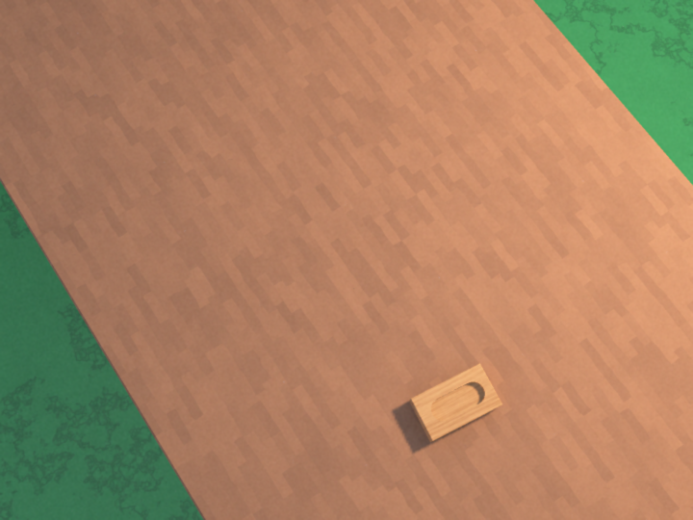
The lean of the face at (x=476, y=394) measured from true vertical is 90 degrees.
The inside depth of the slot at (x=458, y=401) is 0.6 cm.
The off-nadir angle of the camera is 16 degrees.
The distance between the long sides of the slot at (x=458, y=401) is 2.1 cm.
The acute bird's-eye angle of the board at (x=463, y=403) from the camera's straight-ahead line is 62 degrees.
